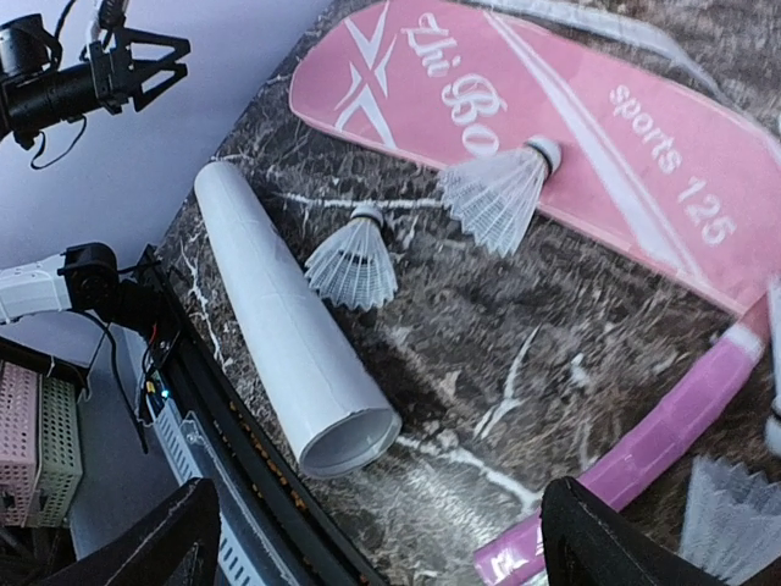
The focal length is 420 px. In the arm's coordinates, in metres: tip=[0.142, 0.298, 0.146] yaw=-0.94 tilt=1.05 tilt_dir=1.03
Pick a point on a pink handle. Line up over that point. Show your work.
Pink handle: at (514, 558)
Going straight down, the gripper lands at: (527, 492)
Offset right in the picture: about -0.001 m
Offset up in the picture: about -0.032 m
Picture right, in the arm's axes = (cos(yaw), sin(yaw)) = (cos(-0.94), sin(-0.94)) = (0.590, -0.808)
Picture up, in the arm's axes = (-sin(yaw), cos(yaw)) = (0.808, 0.590)
Move = offset right * picture right + offset up * picture up = -0.001 * (0.590, -0.808) + (-0.032) * (0.808, 0.590) = (-0.026, -0.018) m
Target = tip + move = (0.142, 0.298) + (-0.026, -0.018) = (0.116, 0.280) m
Length of the move = sqrt((-0.026)^2 + (-0.018)^2) = 0.032 m
Lined up already (within 0.02 m)? 0.032 >= 0.02, so no
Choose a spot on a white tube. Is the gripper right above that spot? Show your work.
White tube: at (343, 414)
Going straight down, the gripper lands at: (527, 492)
Offset right in the picture: about -0.079 m
Offset up in the picture: about 0.046 m
Picture right, in the arm's axes = (cos(yaw), sin(yaw)) = (cos(-0.94), sin(-0.94)) = (0.590, -0.808)
Picture up, in the arm's axes = (-sin(yaw), cos(yaw)) = (0.808, 0.590)
Move = offset right * picture right + offset up * picture up = -0.079 * (0.590, -0.808) + 0.046 * (0.808, 0.590) = (-0.009, 0.091) m
Target = tip + move = (0.142, 0.298) + (-0.009, 0.091) = (0.133, 0.389) m
Length of the move = sqrt((-0.009)^2 + 0.091^2) = 0.091 m
Lined up (within 0.02 m)? 0.091 >= 0.02, so no
